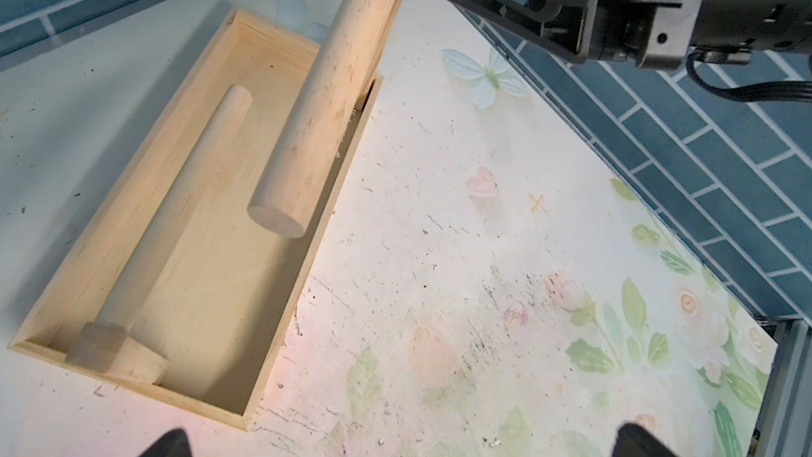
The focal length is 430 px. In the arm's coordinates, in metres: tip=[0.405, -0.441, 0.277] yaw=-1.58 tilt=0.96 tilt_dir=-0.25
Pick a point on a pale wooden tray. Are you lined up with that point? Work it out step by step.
Pale wooden tray: at (219, 309)
Going straight down, the gripper lands at: (289, 419)
Error right in the picture ≈ -0.060 m
Error up in the picture ≈ 0.071 m
Picture right, in the arm's axes = (cos(yaw), sin(yaw)) = (cos(-1.58), sin(-1.58)) = (-0.009, -1.000)
Picture up, in the arm's axes = (-sin(yaw), cos(yaw)) = (1.000, -0.009)
Move = error right × picture right + error up × picture up = -0.060 × (-0.009, -1.000) + 0.071 × (1.000, -0.009) = (0.072, 0.059) m
Target = tip + move = (0.405, -0.441) + (0.072, 0.059) = (0.477, -0.382) m
Distance to move = √(0.072² + 0.059²) = 0.093 m
Lined up (within 0.02 m)? 0.093 ≥ 0.02, so no
